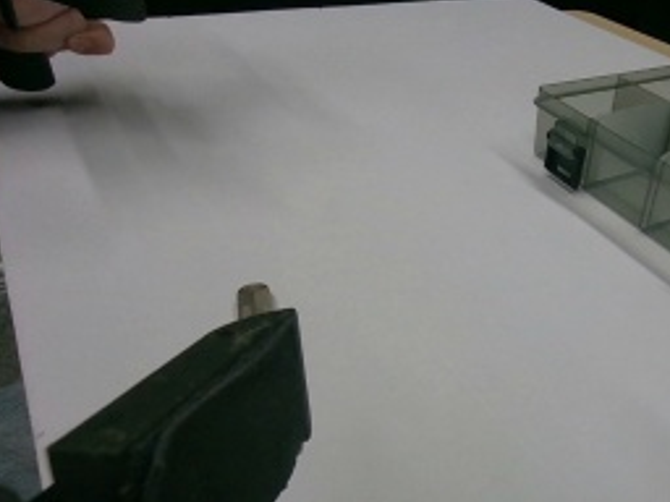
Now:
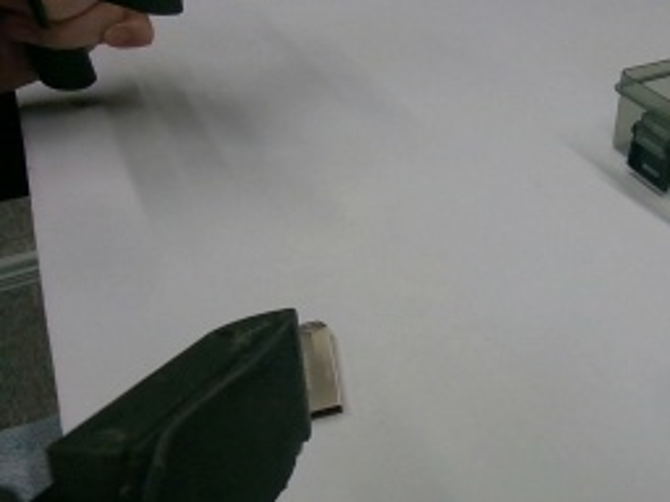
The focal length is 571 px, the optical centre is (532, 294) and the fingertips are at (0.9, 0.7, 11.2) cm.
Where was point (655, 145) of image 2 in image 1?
[565, 148]
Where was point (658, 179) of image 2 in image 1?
[569, 178]
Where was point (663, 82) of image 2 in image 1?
[577, 99]
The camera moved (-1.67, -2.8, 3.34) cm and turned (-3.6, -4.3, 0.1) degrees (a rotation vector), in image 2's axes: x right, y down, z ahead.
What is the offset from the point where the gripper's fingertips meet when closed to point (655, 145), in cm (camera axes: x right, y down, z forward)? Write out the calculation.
Match in image 1: (565, 148)
Lens distortion: small
Without the rotation = (565, 148) rotated by (3.6, 4.3, -0.1) degrees = (609, 108)
Parallax in x = 609 - 655 = -46 px
Pixels from centre = 609 - 532 = 77 px
Depth = (focal length * move right - pixels from centre * move ahead) / parallax = (571 * (-1.67) - 77 * 3.34) / (-46) = (-953.57 - 257.18) / (-46) = -1210.75 / (-46) = 26.3 cm
Right of the camera = (x - centre x) * depth / focal length = (655 - 532) * 26.3 / 571 = 5.7 cm
Down from the camera = (y - centre y) * depth / focal length = (145 - 294) * 26.3 / 571 = -6.9 cm
From the fingertips = (right, down, depth) - fingertips = (5.7, -6.9, 26.3) - (0.9, 0.7, 11.2) = (4.8, -7.6, 15.1) cm
If I closed now, would that point be between the fingertips? no
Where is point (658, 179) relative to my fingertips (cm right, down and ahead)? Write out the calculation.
Match in image 1: (569, 178)
Lens distortion: small
Without the rotation = (569, 178) rotated by (3.6, 4.3, -0.1) degrees = (613, 139)
Parallax in x = 613 - 658 = -45 px
Pixels from centre = 613 - 532 = 81 px
Depth = (focal length * move right - pixels from centre * move ahead) / parallax = (571 * (-1.67) - 81 * 3.34) / (-45) = (-953.57 - 270.54) / (-45) = -1224.11 / (-45) = 27.2 cm
Right of the camera = (x - centre x) * depth / focal length = (658 - 532) * 27.2 / 571 = 6.0 cm
Down from the camera = (y - centre y) * depth / focal length = (179 - 294) * 27.2 / 571 = -5.5 cm
From the fingertips = (right, down, depth) - fingertips = (6.0, -5.5, 27.2) - (0.9, 0.7, 11.2) = (5.1, -6.2, 16.0) cm
If I closed now, would that point be between the fingertips? no
